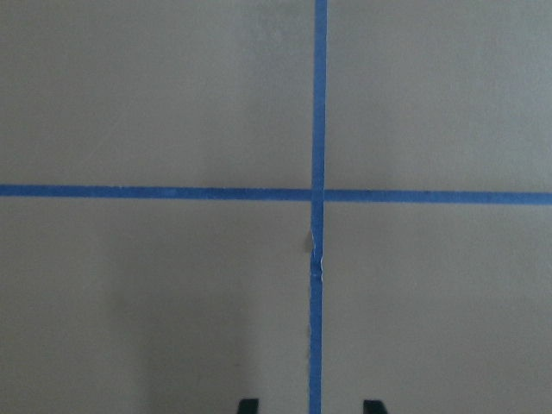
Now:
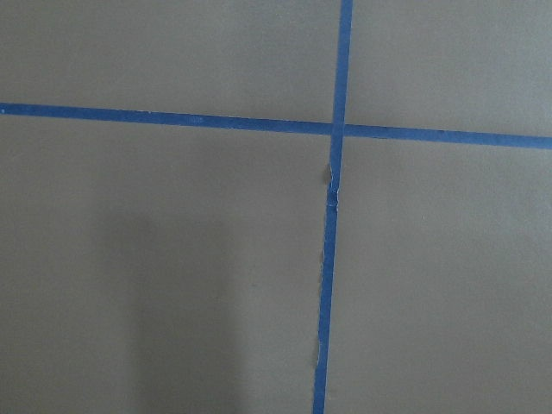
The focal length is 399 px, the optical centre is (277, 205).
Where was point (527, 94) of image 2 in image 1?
[516, 148]
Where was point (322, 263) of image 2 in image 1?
[308, 338]
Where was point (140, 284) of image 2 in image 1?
[116, 368]
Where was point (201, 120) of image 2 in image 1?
[175, 192]
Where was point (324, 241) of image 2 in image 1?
[310, 315]
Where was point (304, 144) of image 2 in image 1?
[283, 212]
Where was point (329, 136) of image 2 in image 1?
[308, 203]
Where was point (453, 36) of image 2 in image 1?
[433, 92]
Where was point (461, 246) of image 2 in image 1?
[458, 313]
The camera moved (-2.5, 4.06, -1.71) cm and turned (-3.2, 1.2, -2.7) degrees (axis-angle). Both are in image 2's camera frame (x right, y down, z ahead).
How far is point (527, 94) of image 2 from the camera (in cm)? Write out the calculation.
In image 1: (516, 148)
Lens distortion: small
Corrected for the turn = (516, 148) rotated by (3.2, -1.2, 2.7) degrees = (510, 137)
Shift in y = 137 - 94 = 43 px
Pixels from centre = 137 - 205 = -68 px
Depth = (focal length · move down - pixels from centre · move ahead) / shift = (399 · 4.06 - (-68) · (-1.71)) / 43 = (1619.94 - 116.28) / 43 = 1503.66 / 43 = 35.0 cm
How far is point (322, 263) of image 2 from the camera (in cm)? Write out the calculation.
In image 1: (308, 338)
Lens distortion: small
Corrected for the turn = (308, 338) rotated by (3.2, -1.2, 2.7) degrees = (293, 315)
Shift in y = 315 - 263 = 52 px
Pixels from centre = 315 - 205 = 110 px
Depth = (focal length · move down - pixels from centre · move ahead) / shift = (399 · 4.06 - 110 · (-1.71)) / 52 = (1619.94 - (-188.1)) / 52 = 1808.04 / 52 = 34.8 cm
